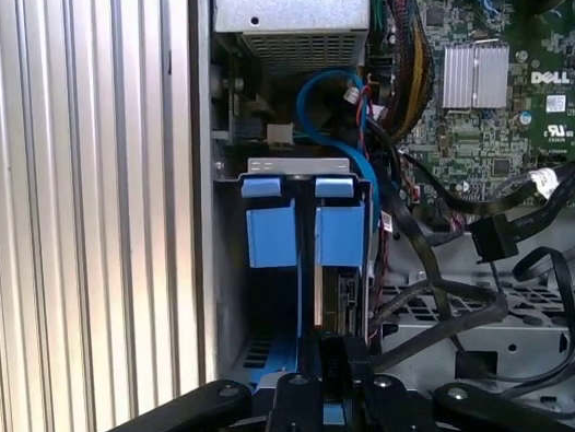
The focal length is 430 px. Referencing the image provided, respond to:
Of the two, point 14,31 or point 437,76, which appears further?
point 14,31

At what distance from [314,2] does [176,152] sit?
21.1cm

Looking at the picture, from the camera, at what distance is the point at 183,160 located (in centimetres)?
35.3

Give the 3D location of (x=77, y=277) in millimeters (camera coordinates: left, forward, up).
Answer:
(180, 371, -52)

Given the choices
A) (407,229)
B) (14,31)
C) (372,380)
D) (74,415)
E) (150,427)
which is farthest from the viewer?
(74,415)

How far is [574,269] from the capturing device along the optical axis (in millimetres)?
320

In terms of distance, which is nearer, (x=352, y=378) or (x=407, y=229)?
(x=352, y=378)

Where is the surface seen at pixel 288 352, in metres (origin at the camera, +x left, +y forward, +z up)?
(0.000, 0.254, -0.081)

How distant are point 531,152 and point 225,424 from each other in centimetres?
29.5

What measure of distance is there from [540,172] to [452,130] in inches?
4.16

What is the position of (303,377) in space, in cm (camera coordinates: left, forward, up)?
(-0.4, 11.4, -4.3)

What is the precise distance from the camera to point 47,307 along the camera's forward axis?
0.375 meters

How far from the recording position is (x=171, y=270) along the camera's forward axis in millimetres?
365

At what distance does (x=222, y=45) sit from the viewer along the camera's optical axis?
189mm

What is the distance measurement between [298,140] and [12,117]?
0.261m

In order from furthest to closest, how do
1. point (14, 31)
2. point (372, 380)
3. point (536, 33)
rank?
point (14, 31) > point (536, 33) > point (372, 380)

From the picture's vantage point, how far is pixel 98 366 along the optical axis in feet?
1.243

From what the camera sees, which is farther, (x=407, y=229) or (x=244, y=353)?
(x=244, y=353)

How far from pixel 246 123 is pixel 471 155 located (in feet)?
0.610

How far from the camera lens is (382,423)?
88 mm

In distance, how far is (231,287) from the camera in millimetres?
230

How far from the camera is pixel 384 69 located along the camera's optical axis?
29.5 centimetres

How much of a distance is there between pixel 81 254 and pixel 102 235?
2.5cm
